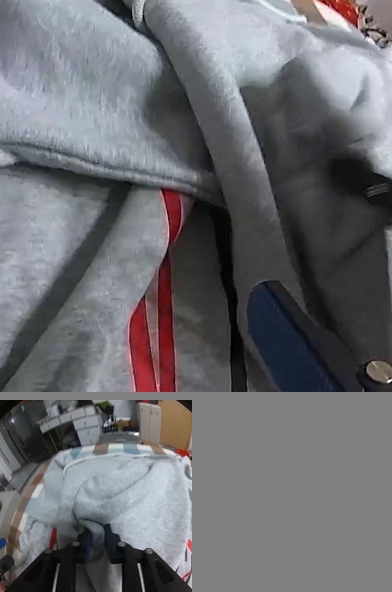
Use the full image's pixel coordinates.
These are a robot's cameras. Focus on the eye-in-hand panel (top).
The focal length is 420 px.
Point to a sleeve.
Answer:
(271,139)

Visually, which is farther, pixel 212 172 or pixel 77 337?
pixel 212 172

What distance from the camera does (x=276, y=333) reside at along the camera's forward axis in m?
0.108

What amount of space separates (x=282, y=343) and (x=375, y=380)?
2.9 centimetres

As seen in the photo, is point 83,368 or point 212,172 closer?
point 83,368

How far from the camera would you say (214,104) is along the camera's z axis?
8.23 inches

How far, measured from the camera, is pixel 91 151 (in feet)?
0.643

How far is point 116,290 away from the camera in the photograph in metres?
0.171

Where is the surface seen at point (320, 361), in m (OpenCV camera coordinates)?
(0.030, 0.036, 0.087)

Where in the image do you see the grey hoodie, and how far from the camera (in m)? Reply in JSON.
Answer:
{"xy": [73, 85], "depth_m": 0.215}

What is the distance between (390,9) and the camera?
6.255 feet

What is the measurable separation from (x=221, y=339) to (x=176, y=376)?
0.032 m

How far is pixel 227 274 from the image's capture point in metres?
0.229

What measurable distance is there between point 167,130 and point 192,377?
127 mm

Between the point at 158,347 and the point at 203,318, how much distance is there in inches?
1.19

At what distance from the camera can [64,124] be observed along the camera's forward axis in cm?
19.8

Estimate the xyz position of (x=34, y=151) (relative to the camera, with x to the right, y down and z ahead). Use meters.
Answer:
(-0.074, -0.020, 0.185)

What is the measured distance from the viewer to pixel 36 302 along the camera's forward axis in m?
0.167
